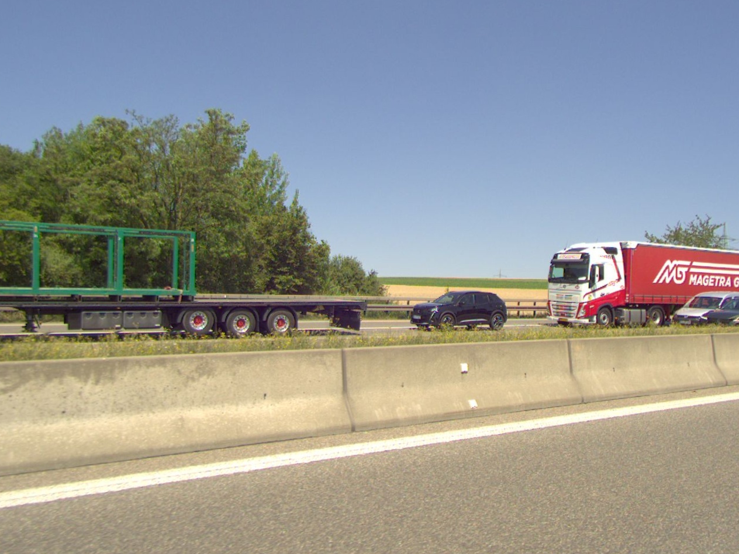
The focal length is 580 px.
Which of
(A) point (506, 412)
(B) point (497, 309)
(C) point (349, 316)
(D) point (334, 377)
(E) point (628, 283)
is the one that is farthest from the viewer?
(E) point (628, 283)

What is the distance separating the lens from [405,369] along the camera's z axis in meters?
6.49

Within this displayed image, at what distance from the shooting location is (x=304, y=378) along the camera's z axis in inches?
231

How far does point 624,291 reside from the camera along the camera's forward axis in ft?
89.8

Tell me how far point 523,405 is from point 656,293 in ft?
81.2

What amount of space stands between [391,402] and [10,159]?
3987cm

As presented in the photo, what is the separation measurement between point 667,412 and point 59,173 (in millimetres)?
32470

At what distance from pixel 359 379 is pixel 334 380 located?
0.28 meters

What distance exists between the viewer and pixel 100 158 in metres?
32.1

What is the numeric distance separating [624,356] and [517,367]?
2177mm

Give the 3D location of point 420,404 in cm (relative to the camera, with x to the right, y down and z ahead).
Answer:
(56, 136, 635)

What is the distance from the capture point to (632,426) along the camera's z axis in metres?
6.21

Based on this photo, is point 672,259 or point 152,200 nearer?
point 672,259

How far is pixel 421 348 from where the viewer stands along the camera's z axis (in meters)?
6.69

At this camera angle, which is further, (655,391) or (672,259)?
(672,259)

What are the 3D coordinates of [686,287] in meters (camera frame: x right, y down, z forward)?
(16.38, 0.53, 29.75)

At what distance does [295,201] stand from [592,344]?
108 ft

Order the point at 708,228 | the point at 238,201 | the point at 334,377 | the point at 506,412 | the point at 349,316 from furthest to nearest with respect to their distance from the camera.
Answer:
1. the point at 708,228
2. the point at 238,201
3. the point at 349,316
4. the point at 506,412
5. the point at 334,377

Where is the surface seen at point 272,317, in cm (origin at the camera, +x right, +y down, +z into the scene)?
(-309, 123, 1829)

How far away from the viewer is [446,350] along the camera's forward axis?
6.86 meters

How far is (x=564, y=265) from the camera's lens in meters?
28.6

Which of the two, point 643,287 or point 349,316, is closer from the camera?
point 349,316

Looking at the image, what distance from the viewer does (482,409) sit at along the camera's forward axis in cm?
680
